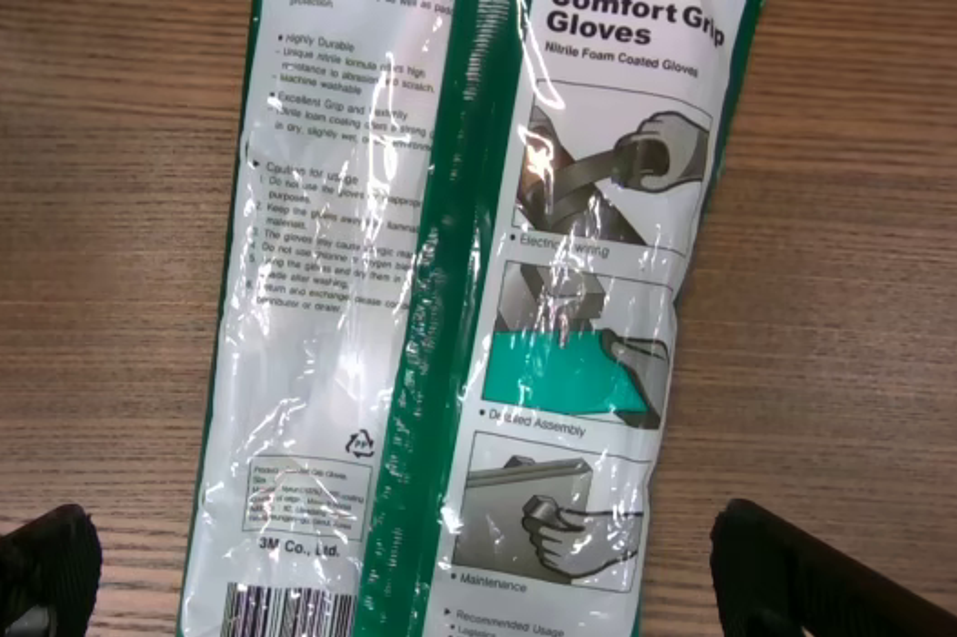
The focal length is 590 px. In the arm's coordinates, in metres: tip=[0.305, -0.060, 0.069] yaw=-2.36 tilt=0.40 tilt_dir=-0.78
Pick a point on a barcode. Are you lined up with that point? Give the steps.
Barcode: pixel (282, 621)
Spot straight below the gripper: (404, 437)
Offset right in the picture ≈ -0.034 m
Offset up in the picture ≈ -0.054 m
Picture right, in the arm's axes = (cos(yaw), sin(yaw)) = (cos(-2.36), sin(-2.36)) = (-0.710, -0.704)
Picture up, in the arm's axes = (-sin(yaw), cos(yaw)) = (0.704, -0.710)
Move = offset right * picture right + offset up * picture up = -0.034 * (-0.710, -0.704) + (-0.054) * (0.704, -0.710) = (-0.014, 0.062) m
Target = tip + move = (0.305, -0.060) + (-0.014, 0.062) = (0.291, 0.002) m
Length of the move = sqrt((-0.014)^2 + 0.062^2) = 0.064 m
Lined up (within 0.02 m)? 0.064 >= 0.02, so no
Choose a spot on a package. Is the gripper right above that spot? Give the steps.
Package: pixel (464, 228)
Spot straight below the gripper: (404, 437)
Offset right in the picture ≈ 0.016 m
Offset up in the picture ≈ 0.057 m
Picture right, in the arm's axes = (cos(yaw), sin(yaw)) = (cos(-2.36), sin(-2.36)) = (-0.710, -0.704)
Picture up, in the arm's axes = (-sin(yaw), cos(yaw)) = (0.704, -0.710)
Move = offset right * picture right + offset up * picture up = 0.016 * (-0.710, -0.704) + 0.057 * (0.704, -0.710) = (0.029, -0.052) m
Target = tip + move = (0.305, -0.060) + (0.029, -0.052) = (0.334, -0.112) m
Length of the move = sqrt(0.029^2 + (-0.052)^2) = 0.060 m
Lined up (within 0.02 m)? 0.060 >= 0.02, so no
